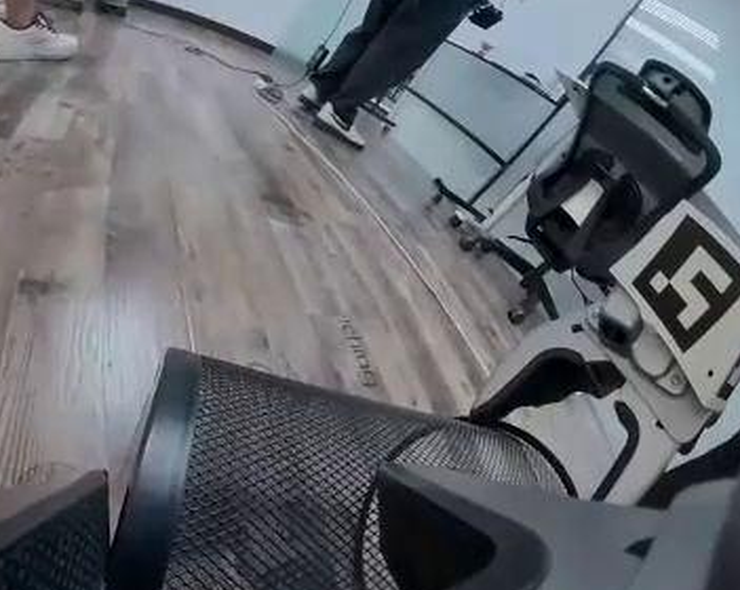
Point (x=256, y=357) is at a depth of 0.37 m.
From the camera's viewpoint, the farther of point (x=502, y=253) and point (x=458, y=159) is point (x=458, y=159).
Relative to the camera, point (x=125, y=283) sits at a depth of 0.30 m.
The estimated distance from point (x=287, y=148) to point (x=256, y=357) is 0.81 m.
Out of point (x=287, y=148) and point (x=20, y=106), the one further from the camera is point (x=287, y=148).
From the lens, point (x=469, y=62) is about 2.05 m away.
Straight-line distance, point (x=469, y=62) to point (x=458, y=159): 0.68 m.
